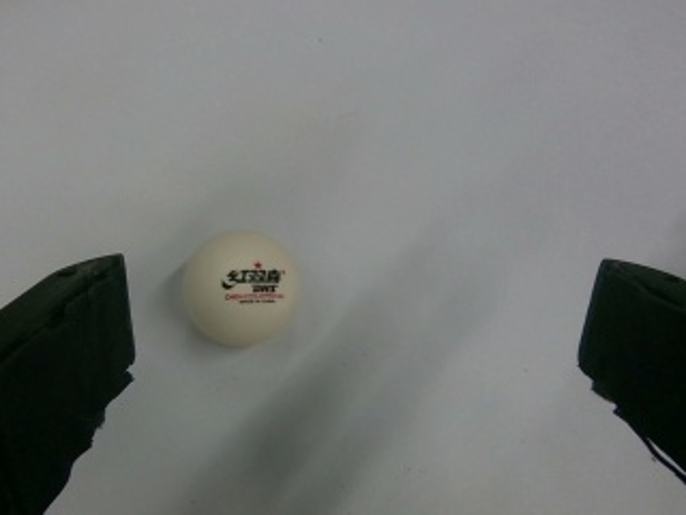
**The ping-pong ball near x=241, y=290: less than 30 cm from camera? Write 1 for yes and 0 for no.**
1

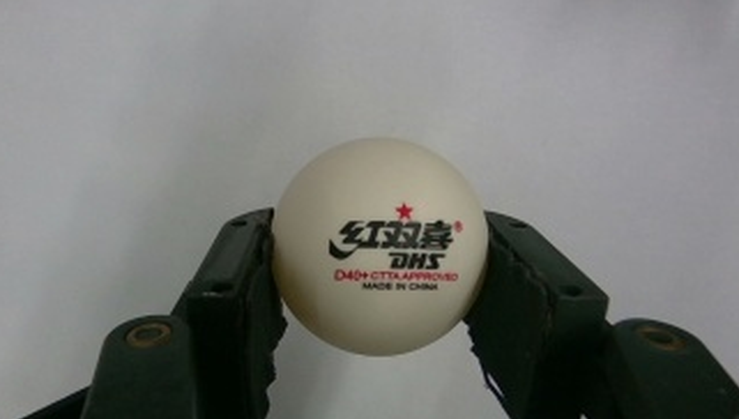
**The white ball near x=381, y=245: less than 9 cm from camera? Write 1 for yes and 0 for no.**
1

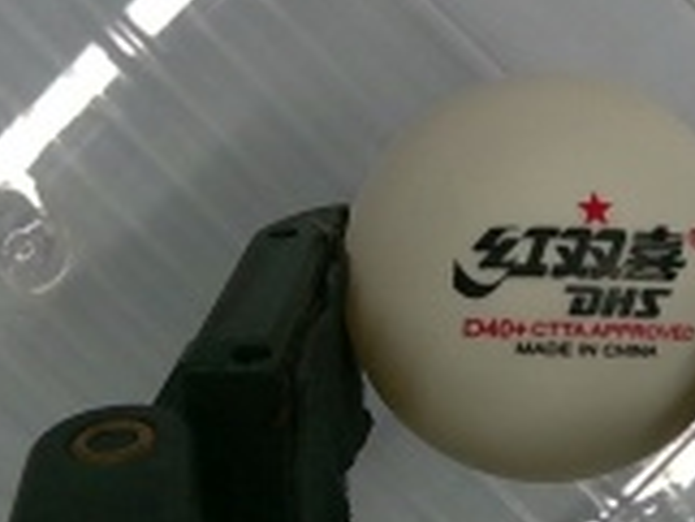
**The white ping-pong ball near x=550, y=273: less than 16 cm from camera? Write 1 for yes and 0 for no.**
1

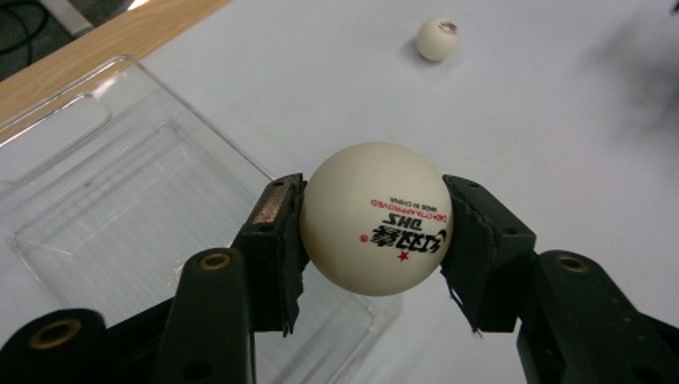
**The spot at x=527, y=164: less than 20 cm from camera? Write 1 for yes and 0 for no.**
0

